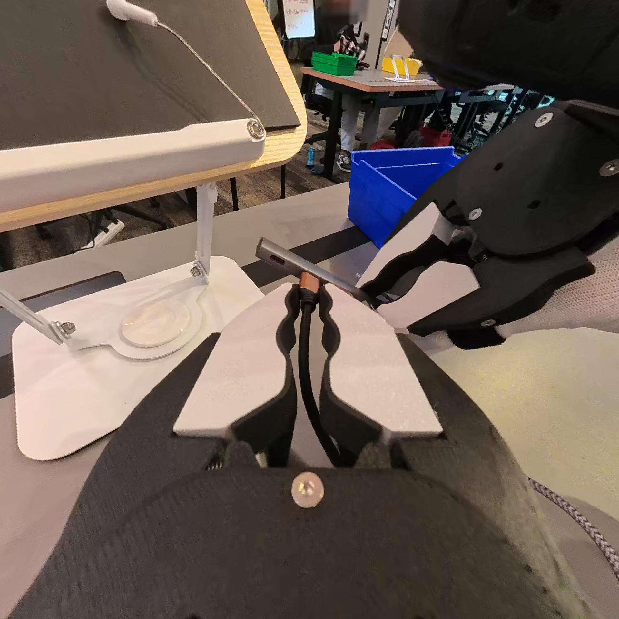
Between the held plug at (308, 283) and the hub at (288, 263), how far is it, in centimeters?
2.2 centimeters

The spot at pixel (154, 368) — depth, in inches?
9.3 inches

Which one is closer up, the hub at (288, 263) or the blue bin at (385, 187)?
the hub

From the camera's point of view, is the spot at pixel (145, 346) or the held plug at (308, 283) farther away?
the spot at pixel (145, 346)

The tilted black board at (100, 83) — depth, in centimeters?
13.7 centimeters

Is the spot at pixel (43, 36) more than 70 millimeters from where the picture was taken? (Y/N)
Y

